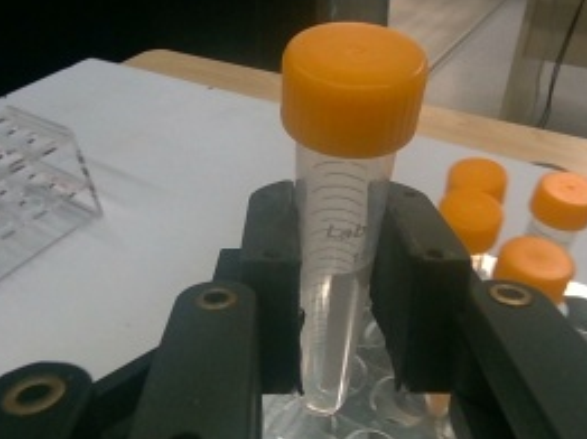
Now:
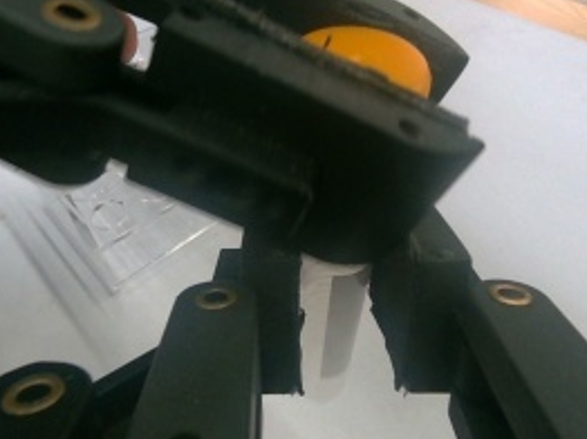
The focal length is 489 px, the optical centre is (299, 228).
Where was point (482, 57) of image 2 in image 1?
[228, 131]
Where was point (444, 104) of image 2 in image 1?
[191, 170]
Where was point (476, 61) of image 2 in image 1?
[222, 135]
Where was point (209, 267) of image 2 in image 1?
out of view
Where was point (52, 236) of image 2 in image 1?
out of view
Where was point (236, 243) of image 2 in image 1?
[5, 298]
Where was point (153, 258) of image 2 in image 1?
out of view
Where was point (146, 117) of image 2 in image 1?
out of view
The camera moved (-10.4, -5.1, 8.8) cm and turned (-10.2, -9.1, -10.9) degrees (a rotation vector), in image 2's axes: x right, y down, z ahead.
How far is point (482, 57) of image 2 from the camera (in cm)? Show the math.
Match in image 1: (228, 131)
Lens distortion: small
Without the rotation = (228, 131) rotated by (10.2, 9.1, 10.9) degrees = (333, 33)
Disparity in x = 333 - 482 = -149 px
Pixels from centre = 333 - 299 = 34 px
Depth = (focal length * move right - pixels from centre * move ahead) / disparity = (489 * (-10.4) - 34 * 8.8) / (-149) = (-5085.6 - 299.2) / (-149) = -5384.8 / (-149) = 36.1 cm
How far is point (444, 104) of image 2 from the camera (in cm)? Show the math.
Match in image 1: (191, 170)
Lens distortion: small
Without the rotation = (191, 170) rotated by (10.2, 9.1, 10.9) degrees = (289, 69)
Disparity in x = 289 - 444 = -155 px
Pixels from centre = 289 - 299 = -10 px
Depth = (focal length * move right - pixels from centre * move ahead) / disparity = (489 * (-10.4) - (-10) * 8.8) / (-155) = (-5085.6 - (-88)) / (-155) = -4997.6 / (-155) = 32.2 cm
